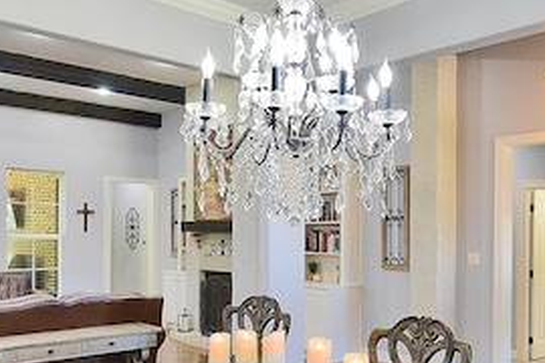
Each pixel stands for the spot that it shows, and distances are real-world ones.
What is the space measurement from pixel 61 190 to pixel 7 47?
120 inches

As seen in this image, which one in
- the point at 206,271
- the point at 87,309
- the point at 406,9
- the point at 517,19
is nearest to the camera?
the point at 517,19

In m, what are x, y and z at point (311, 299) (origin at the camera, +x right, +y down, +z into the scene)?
(0.42, 1.26, 6.10)

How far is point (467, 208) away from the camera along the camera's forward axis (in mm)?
5441

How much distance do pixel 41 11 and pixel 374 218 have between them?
3860mm

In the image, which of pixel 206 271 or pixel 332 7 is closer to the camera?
pixel 332 7

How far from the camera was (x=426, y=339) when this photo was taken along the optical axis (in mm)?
2173

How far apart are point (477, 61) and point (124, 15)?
3.33 metres

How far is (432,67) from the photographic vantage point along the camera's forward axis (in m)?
5.49

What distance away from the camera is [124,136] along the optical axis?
31.4 feet

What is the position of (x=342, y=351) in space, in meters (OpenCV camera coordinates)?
(0.75, 1.84, 6.13)

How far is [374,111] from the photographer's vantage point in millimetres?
2591

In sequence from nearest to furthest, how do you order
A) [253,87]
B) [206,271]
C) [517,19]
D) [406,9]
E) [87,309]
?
1. [253,87]
2. [517,19]
3. [406,9]
4. [87,309]
5. [206,271]

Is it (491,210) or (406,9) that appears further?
(491,210)

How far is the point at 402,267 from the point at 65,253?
5.34 metres

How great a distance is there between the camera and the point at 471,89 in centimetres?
555

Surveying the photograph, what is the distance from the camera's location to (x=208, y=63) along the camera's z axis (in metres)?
2.53

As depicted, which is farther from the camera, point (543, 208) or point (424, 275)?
point (543, 208)

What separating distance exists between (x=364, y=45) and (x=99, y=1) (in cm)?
171

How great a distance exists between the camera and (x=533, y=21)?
3139mm

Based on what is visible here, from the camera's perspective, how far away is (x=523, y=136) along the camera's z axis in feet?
16.8

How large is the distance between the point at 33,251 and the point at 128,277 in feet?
6.88

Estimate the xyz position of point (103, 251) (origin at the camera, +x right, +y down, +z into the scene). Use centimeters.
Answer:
(-259, 111, 924)
